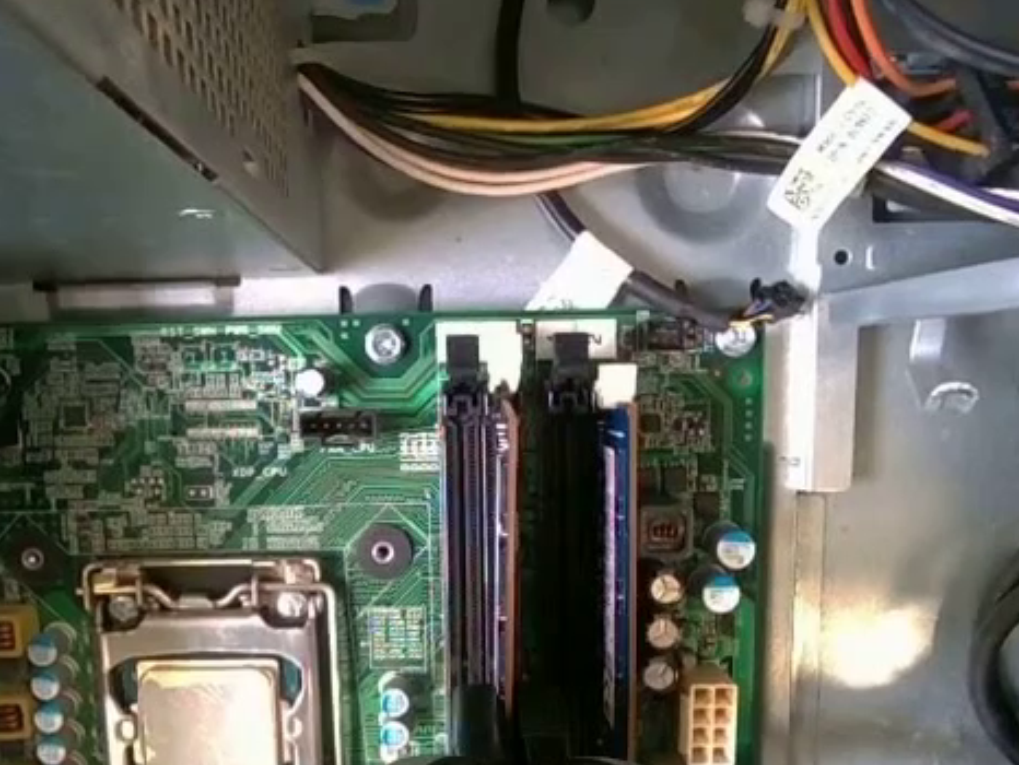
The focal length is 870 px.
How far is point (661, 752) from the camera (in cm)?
18.1
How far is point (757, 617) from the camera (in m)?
0.196
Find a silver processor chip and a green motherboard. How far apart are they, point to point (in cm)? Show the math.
Silver processor chip: at (208, 748), depth ≈ 18.5 cm
Green motherboard: at (77, 580), depth ≈ 18.4 cm
Offset across the image ≈ 4.6 cm
Depth offset = 18.5 - 18.4 = 0.1 cm
Total distance = sqrt(offset across the image^2 + depth offset^2) = sqrt(4.6^2 + 0.1^2) = 4.6 cm
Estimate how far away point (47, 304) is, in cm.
18.0
